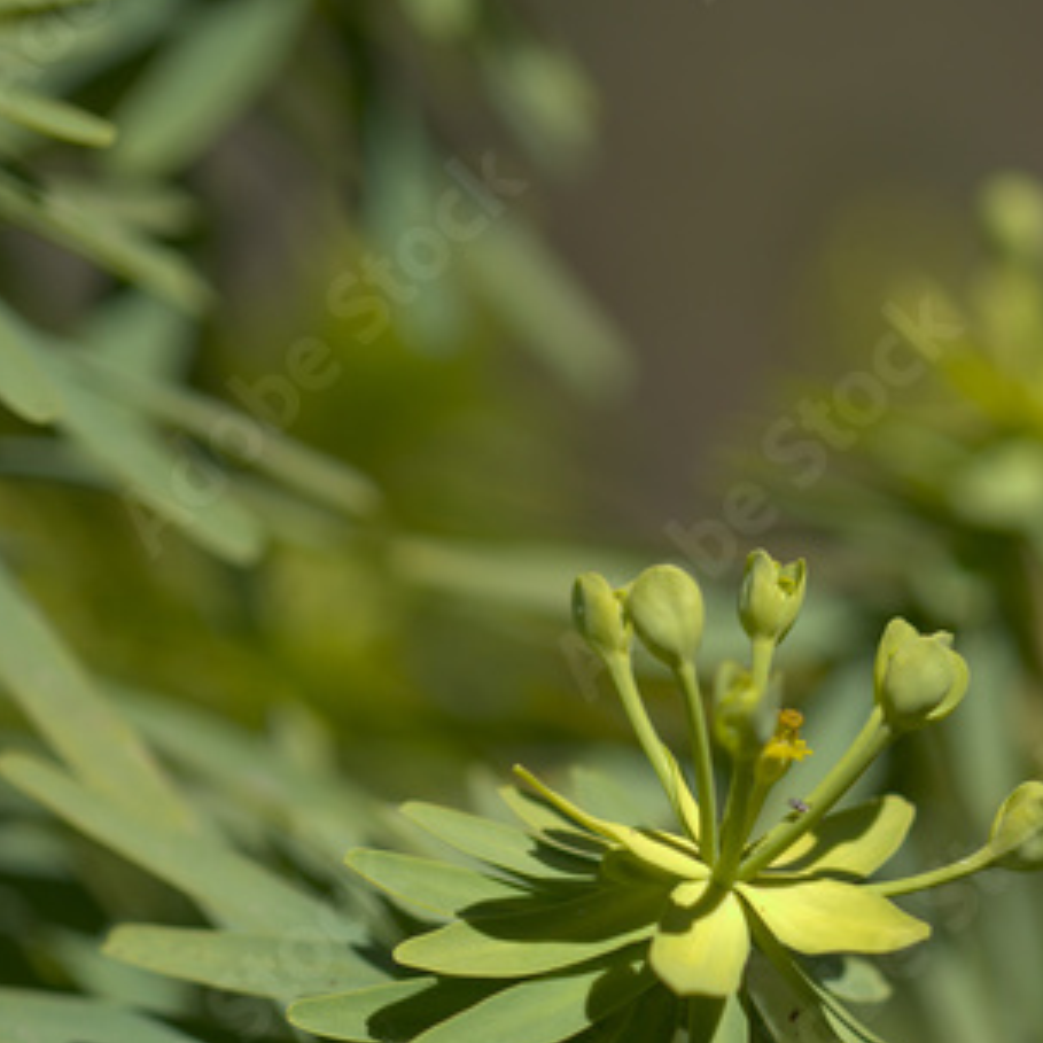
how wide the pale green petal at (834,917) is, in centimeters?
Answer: 0.5 cm
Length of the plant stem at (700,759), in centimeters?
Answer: 1.5 cm
